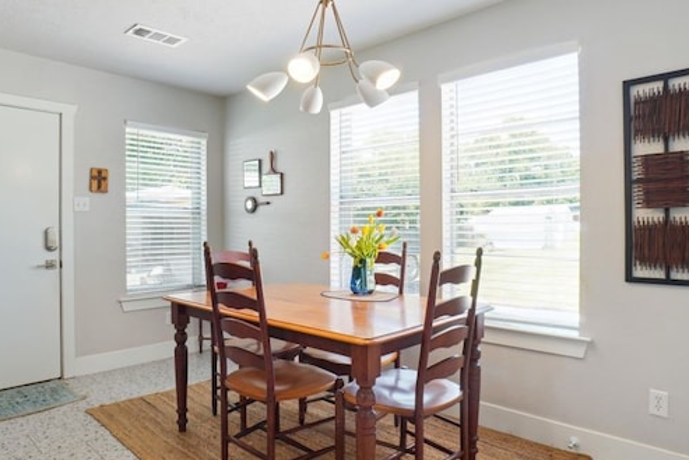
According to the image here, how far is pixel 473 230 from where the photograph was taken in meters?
3.04

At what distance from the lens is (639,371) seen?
240 centimetres

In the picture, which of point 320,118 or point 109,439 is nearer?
point 109,439

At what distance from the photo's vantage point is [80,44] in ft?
11.0

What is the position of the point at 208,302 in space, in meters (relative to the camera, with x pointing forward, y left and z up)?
(2.52, 0.72, -0.39)

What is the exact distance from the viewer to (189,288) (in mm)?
4579

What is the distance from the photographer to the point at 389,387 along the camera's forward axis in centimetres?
213

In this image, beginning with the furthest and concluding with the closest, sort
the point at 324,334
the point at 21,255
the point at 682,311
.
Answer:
1. the point at 21,255
2. the point at 682,311
3. the point at 324,334

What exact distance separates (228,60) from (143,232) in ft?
5.53

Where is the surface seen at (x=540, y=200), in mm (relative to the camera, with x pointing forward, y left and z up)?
(2773, -1091, 162)

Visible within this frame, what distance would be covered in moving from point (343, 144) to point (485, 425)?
7.20ft

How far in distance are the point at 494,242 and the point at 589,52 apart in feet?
3.66

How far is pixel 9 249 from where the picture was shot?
340cm

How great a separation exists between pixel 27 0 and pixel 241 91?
6.80ft

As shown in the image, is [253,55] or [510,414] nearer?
[510,414]

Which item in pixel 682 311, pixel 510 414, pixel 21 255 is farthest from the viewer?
pixel 21 255

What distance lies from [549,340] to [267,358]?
5.13ft

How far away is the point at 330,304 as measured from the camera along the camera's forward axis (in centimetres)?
247

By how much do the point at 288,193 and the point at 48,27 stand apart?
6.73 feet

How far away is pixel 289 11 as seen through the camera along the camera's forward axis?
2921mm

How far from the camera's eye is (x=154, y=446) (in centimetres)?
253

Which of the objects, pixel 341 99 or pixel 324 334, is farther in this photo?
pixel 341 99

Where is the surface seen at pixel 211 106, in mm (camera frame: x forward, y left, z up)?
(4745, 1318, 1213)
